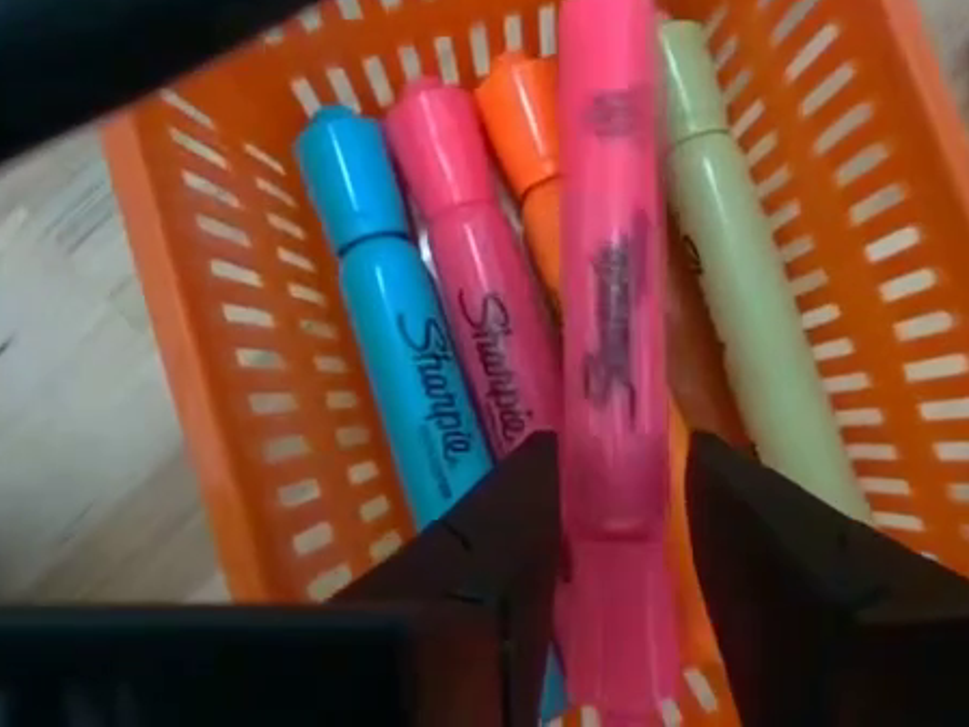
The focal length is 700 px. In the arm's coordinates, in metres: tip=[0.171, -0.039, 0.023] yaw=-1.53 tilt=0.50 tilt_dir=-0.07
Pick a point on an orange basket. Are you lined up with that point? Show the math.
Orange basket: at (901, 275)
Spot straight below the gripper: (628, 467)
Offset right in the picture: about 0.048 m
Offset up in the picture: about 0.032 m
Picture right, in the arm's axes = (cos(yaw), sin(yaw)) = (cos(-1.53), sin(-1.53)) = (0.041, -0.999)
Picture up, in the arm's axes = (-sin(yaw), cos(yaw)) = (0.999, 0.041)
Move = offset right * picture right + offset up * picture up = 0.048 * (0.041, -0.999) + 0.032 * (0.999, 0.041) = (0.034, -0.047) m
New position = tip + move = (0.171, -0.039) + (0.034, -0.047) = (0.205, -0.086) m
Length of the move = sqrt(0.034^2 + (-0.047)^2) = 0.058 m
Lined up (within 0.02 m)? 0.058 >= 0.02, so no
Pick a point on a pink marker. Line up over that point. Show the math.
Pink marker: at (611, 320)
Spot straight below the gripper: (628, 467)
Offset right in the picture: about -0.004 m
Offset up in the picture: about 0.021 m
Picture right, in the arm's axes = (cos(yaw), sin(yaw)) = (cos(-1.53), sin(-1.53)) = (0.041, -0.999)
Picture up, in the arm's axes = (-sin(yaw), cos(yaw)) = (0.999, 0.041)
Move = offset right * picture right + offset up * picture up = -0.004 * (0.041, -0.999) + 0.021 * (0.999, 0.041) = (0.021, 0.005) m
New position = tip + move = (0.171, -0.039) + (0.021, 0.005) = (0.192, -0.034) m
Length of the move = sqrt(0.021^2 + 0.005^2) = 0.022 m
Lined up before moving (within 0.02 m)? 0.022 >= 0.02, so no
